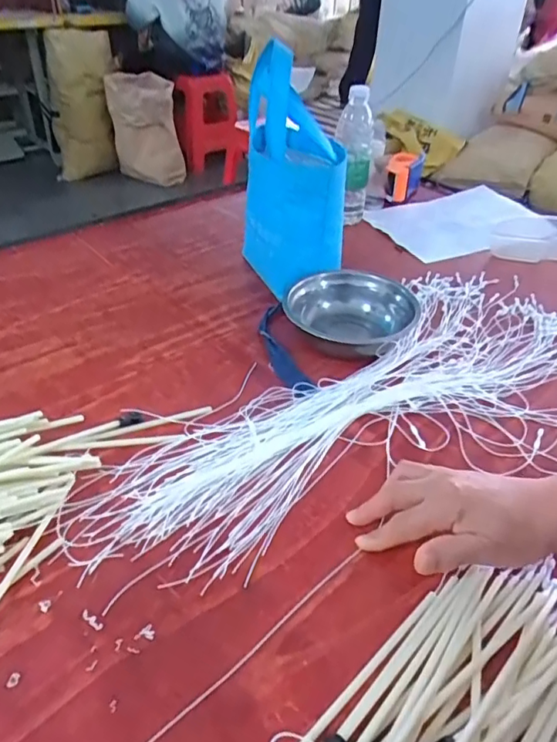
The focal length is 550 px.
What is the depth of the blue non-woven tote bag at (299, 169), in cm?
70.7
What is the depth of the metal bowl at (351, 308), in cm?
67.2
